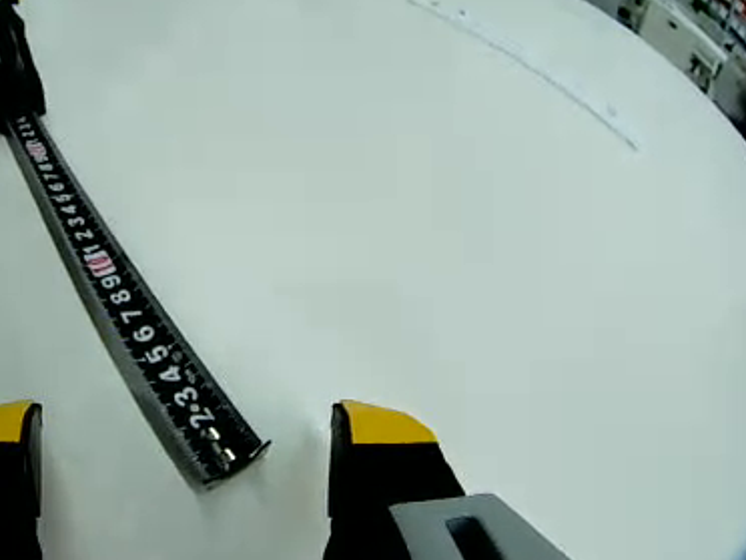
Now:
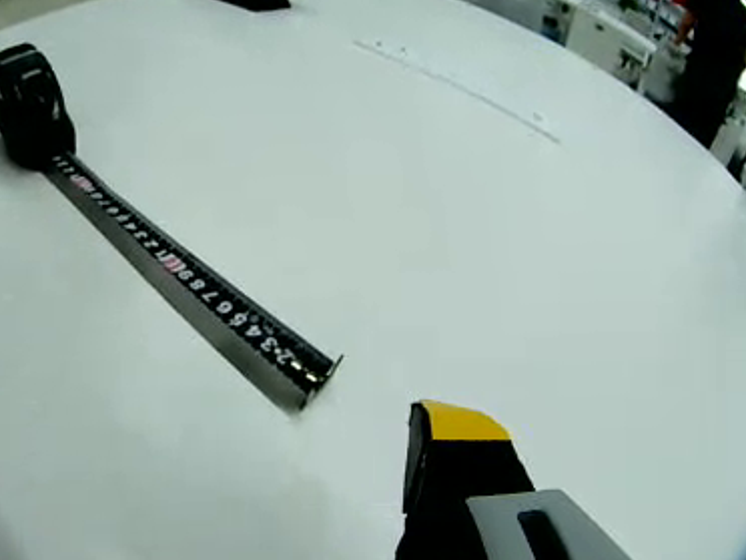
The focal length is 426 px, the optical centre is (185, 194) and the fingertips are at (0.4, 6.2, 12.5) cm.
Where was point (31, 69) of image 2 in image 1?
out of view
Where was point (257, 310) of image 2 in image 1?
[183, 345]
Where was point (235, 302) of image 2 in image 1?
[159, 328]
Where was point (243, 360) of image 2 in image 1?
[154, 408]
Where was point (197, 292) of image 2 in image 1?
[117, 308]
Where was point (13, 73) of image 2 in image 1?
out of view
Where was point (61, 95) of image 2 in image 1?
[27, 49]
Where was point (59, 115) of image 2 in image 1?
[25, 71]
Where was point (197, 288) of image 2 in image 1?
[119, 301]
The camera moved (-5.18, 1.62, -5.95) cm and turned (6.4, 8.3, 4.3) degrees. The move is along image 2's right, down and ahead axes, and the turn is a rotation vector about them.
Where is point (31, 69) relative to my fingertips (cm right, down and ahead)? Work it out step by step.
Match in image 1: out of view, so can't triangulate
Depth by eye ≈ 28.8 cm
Right of the camera ≈ -11.3 cm
Down from the camera ≈ -9.2 cm
From the fingertips = (right, down, depth) - fingertips = (-11.3, -9.2, 28.8) - (0.4, 6.2, 12.5) = (-11.7, -15.4, 16.3) cm
Between the fingers? no
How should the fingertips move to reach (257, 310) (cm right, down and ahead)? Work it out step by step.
Match in image 1: (183, 345)
Lens distortion: small
With the camera's turn undone = (183, 345) rotated by (-6.4, -8.3, -4.3) degrees = (133, 405)
Parallax in x = 133 - 257 = -124 px
Pixels from centre = 133 - 185 = -52 px
Depth = (focal length × move right - pixels from centre × move ahead) / parallax = (426 × (-5.18) - (-52) × (-5.95)) / (-124) = (-2206.68 - 309.4) / (-124) = -2516.08 / (-124) = 20.3 cm
Right of the camera ≈ 3.6 cm
Down from the camera ≈ 5.7 cm
From the fingertips = (right, down, depth) - fingertips = (3.6, 5.7, 20.3) - (0.4, 6.2, 12.5) = (3.2, -0.5, 7.8) cm
Between the fingers? no
